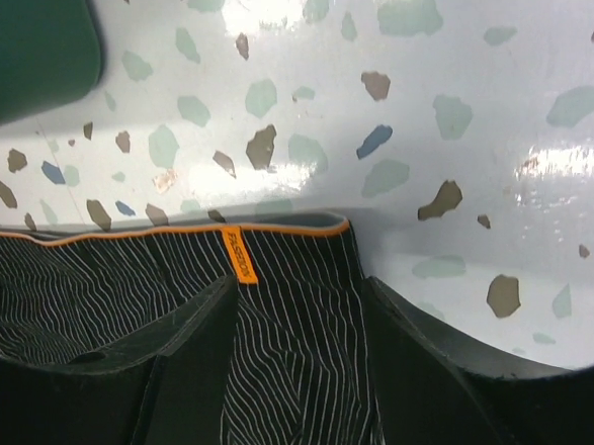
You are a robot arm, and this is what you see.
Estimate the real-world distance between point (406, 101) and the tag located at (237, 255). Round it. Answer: 9 cm or so.
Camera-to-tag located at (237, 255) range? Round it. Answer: About 18 cm.
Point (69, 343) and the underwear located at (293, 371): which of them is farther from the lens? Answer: Looks like point (69, 343).
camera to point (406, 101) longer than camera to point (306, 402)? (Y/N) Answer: N
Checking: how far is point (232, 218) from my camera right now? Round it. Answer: It's 19 cm away.
